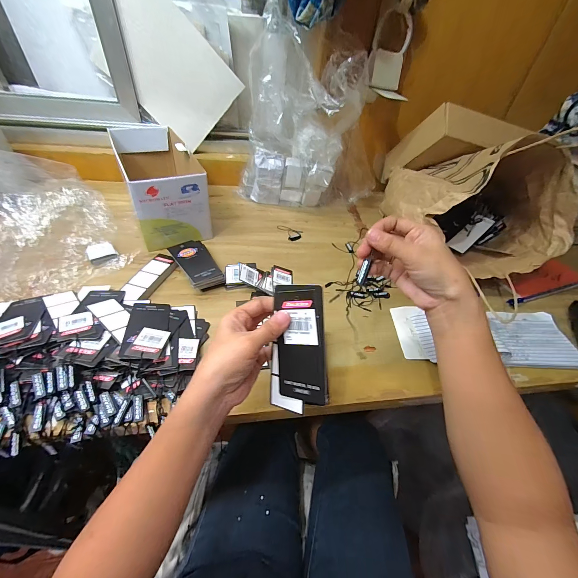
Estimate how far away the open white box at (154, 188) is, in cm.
58.2
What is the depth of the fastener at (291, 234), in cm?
61.4
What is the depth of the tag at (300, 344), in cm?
25.9
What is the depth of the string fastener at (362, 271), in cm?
28.0
